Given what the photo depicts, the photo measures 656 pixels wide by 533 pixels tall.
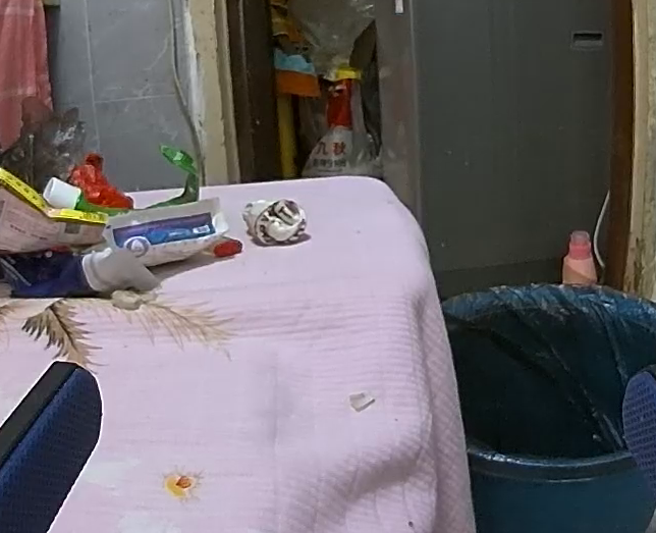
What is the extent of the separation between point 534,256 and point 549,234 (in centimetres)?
5.9

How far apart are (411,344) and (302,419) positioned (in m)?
0.08

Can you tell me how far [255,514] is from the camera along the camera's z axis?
210 millimetres

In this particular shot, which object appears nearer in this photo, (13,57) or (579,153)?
(13,57)

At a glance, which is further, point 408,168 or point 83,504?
point 408,168

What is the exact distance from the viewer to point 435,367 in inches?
13.77

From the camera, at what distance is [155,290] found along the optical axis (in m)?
0.37

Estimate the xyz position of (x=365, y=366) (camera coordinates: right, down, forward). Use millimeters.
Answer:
(18, 51, 315)

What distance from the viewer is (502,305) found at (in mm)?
581

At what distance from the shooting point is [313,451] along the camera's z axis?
0.828 feet

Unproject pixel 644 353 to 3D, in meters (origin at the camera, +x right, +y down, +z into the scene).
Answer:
(0.286, 0.086, 0.519)

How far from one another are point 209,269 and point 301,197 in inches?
7.45

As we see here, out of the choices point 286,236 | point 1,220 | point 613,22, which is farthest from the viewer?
point 613,22

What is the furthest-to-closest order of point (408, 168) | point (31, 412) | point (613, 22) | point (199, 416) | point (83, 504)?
point (408, 168)
point (613, 22)
point (199, 416)
point (83, 504)
point (31, 412)

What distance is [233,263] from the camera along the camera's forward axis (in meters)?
0.42

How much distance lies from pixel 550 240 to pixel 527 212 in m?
0.09

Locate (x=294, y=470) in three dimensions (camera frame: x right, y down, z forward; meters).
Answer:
(-0.013, 0.080, 0.236)

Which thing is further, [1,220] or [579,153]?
[579,153]

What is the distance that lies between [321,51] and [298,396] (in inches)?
72.59

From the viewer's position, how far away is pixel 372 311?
34.3cm

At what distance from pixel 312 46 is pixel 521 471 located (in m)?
1.82

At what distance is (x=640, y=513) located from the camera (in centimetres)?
40.2

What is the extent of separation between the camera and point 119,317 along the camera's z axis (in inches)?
13.37
